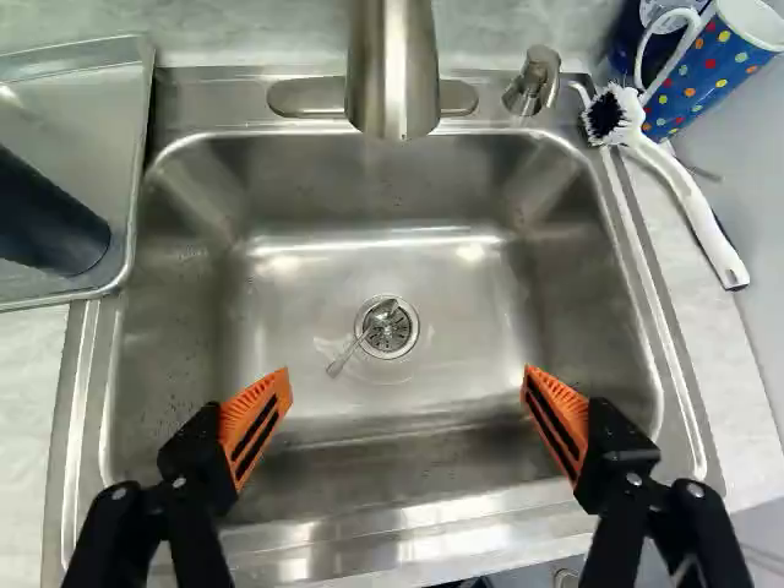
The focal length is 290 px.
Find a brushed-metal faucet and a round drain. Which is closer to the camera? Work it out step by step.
Brushed-metal faucet: at (392, 72), depth ≈ 13.7 cm
Round drain: at (392, 330), depth ≈ 52.5 cm
Depths: 13.7 < 52.5
Closer: brushed-metal faucet
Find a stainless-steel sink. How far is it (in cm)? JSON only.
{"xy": [283, 288], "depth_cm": 50.6}
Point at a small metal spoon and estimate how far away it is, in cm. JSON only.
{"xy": [363, 337], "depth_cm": 51.5}
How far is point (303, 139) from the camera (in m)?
0.357
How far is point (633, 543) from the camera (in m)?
0.084
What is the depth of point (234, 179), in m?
0.391
